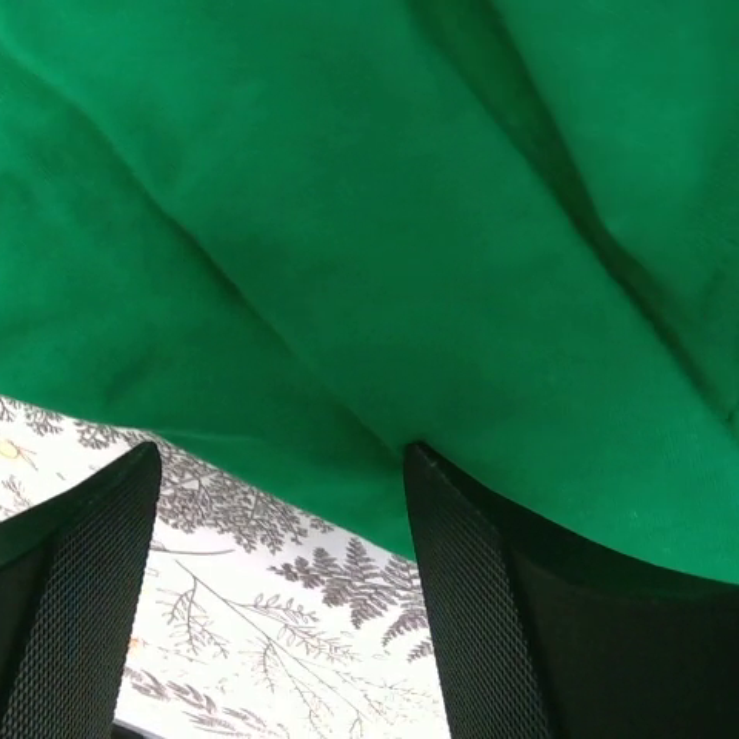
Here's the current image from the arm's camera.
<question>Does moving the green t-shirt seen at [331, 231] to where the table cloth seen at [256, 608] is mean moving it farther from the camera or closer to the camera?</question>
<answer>Farther.</answer>
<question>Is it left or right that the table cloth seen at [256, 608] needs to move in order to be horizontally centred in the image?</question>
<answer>Right.</answer>
